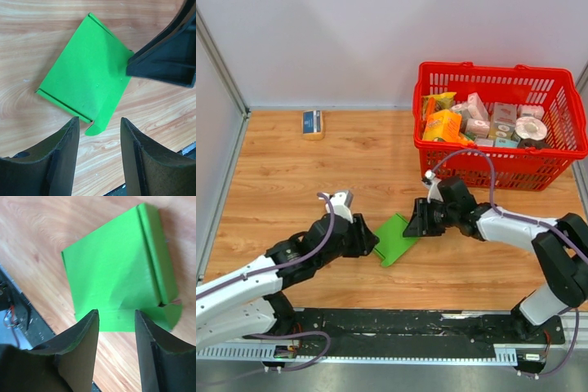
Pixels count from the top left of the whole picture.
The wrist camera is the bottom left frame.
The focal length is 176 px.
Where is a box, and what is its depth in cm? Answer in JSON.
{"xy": [113, 273], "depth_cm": 16.1}
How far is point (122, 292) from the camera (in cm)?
15.7
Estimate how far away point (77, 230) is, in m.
0.225
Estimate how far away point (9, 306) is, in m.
0.423
